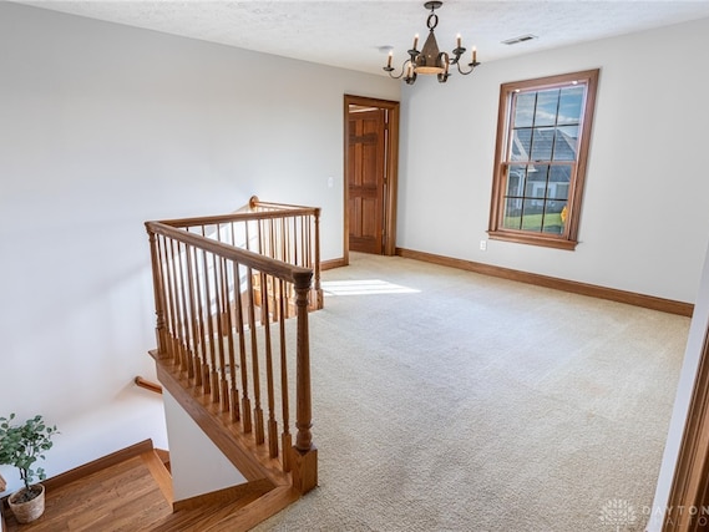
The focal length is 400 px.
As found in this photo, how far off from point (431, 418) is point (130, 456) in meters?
3.14

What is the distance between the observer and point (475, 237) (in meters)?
4.89

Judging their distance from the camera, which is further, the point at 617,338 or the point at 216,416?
the point at 617,338

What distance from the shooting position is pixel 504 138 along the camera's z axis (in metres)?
4.46

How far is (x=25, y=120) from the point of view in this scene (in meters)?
2.83

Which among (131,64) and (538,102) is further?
(538,102)

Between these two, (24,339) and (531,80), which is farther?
(531,80)

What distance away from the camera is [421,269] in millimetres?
5030

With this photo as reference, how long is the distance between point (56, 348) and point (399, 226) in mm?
4146

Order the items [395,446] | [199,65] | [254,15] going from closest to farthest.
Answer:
[395,446] < [254,15] < [199,65]

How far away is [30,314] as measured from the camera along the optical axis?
119 inches

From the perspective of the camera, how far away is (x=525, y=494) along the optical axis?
1642 millimetres

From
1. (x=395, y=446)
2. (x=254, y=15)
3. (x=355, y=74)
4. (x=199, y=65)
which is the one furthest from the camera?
(x=355, y=74)

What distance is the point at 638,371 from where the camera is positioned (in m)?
2.62

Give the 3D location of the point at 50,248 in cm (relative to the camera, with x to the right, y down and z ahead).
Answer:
(-239, -14, 305)

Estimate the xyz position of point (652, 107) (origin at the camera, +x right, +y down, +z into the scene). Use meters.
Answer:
(2.52, -1.34, 3.49)

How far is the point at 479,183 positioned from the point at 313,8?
272 cm

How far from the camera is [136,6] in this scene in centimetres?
281

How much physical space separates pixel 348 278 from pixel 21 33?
3.48m

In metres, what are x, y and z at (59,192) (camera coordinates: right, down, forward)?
(-2.32, -0.58, 3.04)

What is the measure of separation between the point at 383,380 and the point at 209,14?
2931 millimetres

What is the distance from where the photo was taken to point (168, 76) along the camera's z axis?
346cm

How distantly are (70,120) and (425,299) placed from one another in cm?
337
